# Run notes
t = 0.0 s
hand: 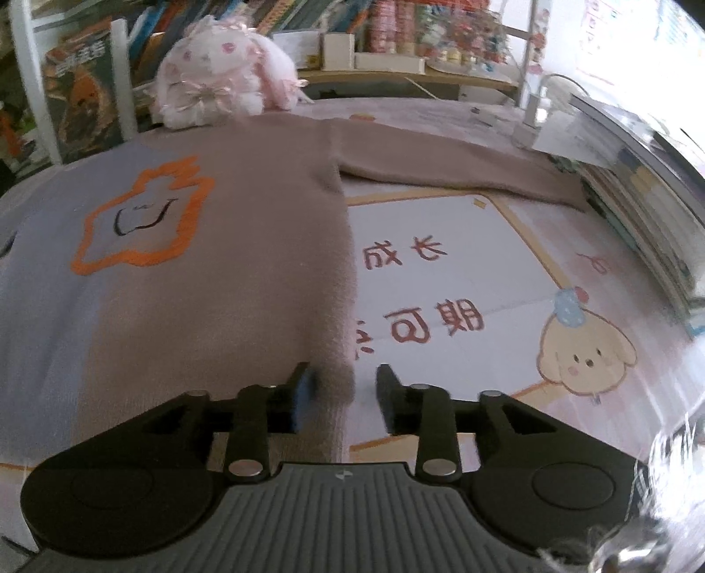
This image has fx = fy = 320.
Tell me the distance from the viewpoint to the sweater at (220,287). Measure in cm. 20 centimetres
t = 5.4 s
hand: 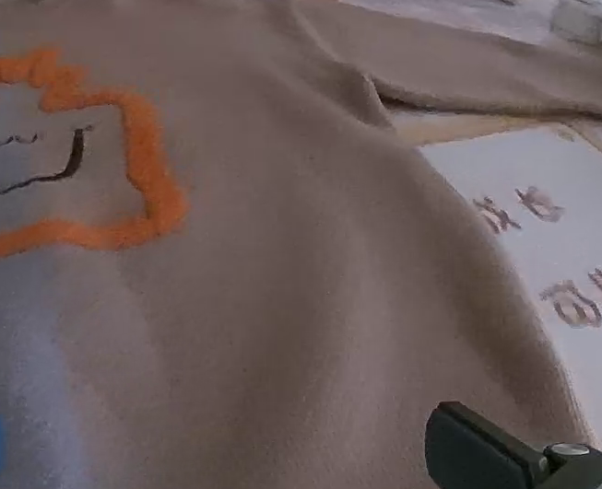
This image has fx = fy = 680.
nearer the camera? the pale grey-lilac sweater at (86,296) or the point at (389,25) The pale grey-lilac sweater at (86,296)
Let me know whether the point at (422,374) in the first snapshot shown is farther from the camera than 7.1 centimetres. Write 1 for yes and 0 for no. 1
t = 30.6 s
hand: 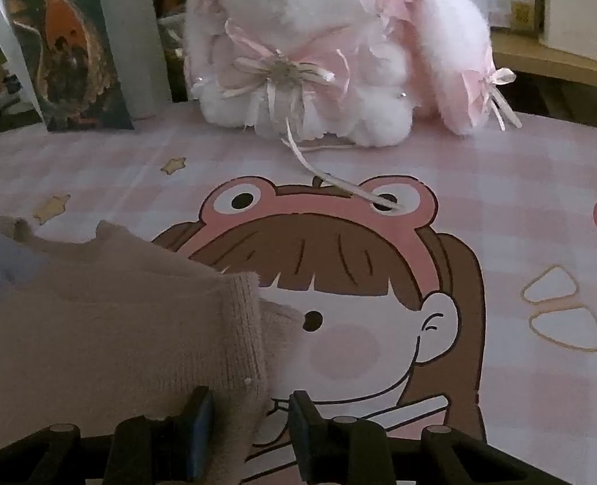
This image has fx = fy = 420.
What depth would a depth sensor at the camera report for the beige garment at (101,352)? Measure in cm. 16 centimetres
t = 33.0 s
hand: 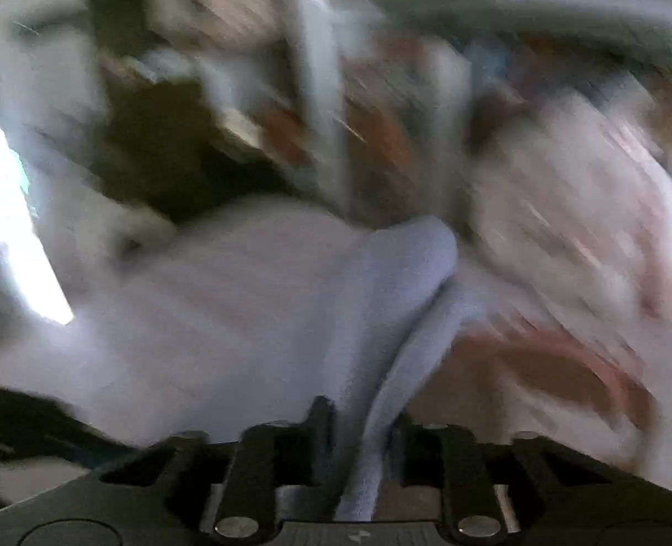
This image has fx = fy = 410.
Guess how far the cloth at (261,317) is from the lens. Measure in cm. 39 centimetres
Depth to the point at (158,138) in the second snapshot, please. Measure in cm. 31 centimetres
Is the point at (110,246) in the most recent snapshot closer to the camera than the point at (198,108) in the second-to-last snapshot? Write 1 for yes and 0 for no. 0
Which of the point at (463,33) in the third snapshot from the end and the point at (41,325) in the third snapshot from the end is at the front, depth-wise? The point at (41,325) in the third snapshot from the end
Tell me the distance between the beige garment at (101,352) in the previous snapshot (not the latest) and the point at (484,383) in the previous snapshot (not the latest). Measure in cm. 16 centimetres
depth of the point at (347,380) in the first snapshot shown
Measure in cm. 16 centimetres
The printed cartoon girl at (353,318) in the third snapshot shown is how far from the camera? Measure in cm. 19 centimetres
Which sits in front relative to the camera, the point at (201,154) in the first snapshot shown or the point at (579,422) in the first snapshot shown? The point at (579,422) in the first snapshot shown
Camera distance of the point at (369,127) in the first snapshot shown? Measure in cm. 37 centimetres
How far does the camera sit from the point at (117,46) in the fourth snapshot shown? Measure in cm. 157 centimetres
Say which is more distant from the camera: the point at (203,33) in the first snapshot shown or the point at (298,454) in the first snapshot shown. The point at (203,33) in the first snapshot shown
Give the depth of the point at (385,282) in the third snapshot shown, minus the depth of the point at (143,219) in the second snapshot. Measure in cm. -7 centimetres
